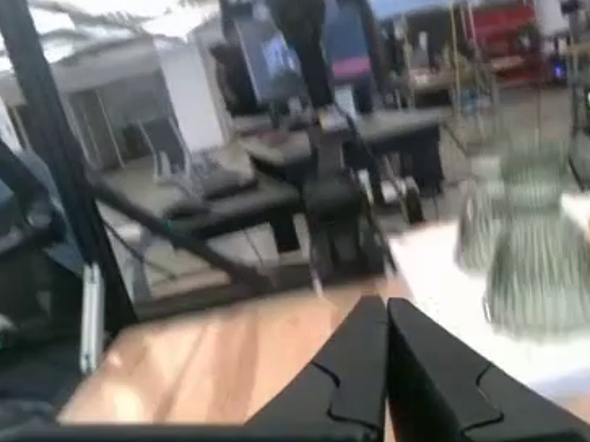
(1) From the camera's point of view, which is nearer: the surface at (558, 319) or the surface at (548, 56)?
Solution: surface at (558, 319)
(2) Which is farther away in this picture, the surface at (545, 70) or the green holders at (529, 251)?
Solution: surface at (545, 70)
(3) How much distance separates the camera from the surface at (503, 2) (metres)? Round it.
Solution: 4.7
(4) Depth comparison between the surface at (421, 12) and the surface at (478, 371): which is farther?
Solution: surface at (421, 12)
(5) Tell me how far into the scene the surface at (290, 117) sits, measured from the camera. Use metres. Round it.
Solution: 1.6
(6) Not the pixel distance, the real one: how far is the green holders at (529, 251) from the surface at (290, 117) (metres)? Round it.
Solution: 1.3
